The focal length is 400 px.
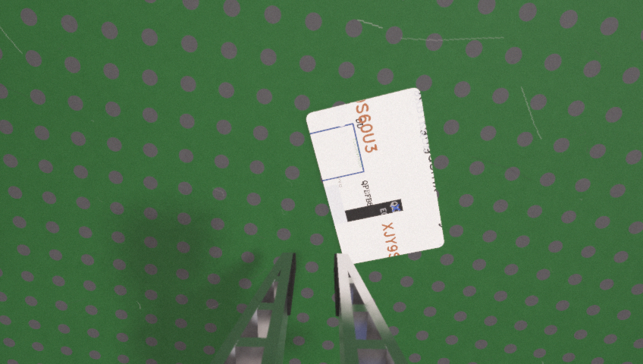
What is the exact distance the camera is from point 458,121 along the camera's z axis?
189 millimetres

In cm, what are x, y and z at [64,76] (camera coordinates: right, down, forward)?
(-12.0, -4.9, 18.8)

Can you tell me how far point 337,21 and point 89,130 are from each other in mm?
131

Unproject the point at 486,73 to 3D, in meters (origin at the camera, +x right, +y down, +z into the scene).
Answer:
(0.074, -0.049, 0.181)

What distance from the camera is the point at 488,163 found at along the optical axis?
197mm

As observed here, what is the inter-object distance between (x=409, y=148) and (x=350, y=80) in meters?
0.043

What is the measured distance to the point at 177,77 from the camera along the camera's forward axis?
0.611 ft

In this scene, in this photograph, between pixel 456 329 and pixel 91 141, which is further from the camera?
pixel 456 329

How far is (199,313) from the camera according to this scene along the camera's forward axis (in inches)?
9.37

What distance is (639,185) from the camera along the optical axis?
198 mm

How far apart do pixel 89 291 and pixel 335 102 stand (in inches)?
7.11

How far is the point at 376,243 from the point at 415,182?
1.55 inches

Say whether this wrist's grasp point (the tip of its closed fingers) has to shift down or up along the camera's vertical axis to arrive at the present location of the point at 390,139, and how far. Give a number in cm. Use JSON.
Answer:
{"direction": "up", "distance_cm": 5.1}

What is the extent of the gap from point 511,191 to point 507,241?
30 millimetres

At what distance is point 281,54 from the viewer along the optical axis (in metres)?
0.181

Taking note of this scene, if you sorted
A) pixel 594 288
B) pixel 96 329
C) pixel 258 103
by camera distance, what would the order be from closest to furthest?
pixel 258 103 < pixel 594 288 < pixel 96 329

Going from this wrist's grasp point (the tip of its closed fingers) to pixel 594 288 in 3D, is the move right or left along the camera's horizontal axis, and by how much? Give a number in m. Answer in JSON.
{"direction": "right", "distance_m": 0.153}

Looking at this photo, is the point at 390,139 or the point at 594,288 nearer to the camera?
the point at 390,139

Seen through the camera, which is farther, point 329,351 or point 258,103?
point 329,351

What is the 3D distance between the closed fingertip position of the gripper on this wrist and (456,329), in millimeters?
128

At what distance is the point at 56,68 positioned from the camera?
7.35 inches

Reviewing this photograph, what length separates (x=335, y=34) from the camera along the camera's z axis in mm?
177

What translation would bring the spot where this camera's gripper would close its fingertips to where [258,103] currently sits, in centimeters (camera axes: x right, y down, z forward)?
(-2.7, -6.8, 3.6)

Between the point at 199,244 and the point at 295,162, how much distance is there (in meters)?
0.072

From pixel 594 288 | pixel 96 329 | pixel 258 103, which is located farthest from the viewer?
pixel 96 329

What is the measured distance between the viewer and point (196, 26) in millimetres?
178

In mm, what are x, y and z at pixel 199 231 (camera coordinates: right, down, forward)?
(-65, 26, 217)
